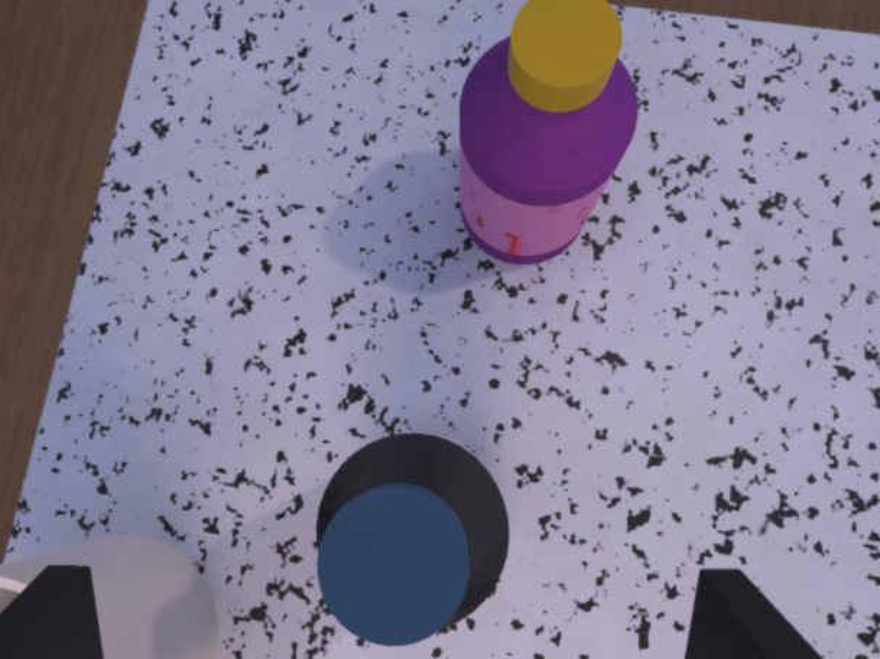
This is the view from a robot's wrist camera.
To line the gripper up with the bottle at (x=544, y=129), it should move 4.3 cm to the right and 7.9 cm up.
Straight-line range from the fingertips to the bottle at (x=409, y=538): 2.6 cm.
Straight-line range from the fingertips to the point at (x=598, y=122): 15.6 cm.
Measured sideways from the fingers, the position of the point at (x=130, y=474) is 12.4 cm to the left.
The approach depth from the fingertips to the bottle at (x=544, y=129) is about 11.7 cm.
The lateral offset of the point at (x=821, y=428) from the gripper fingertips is 17.9 cm to the right.
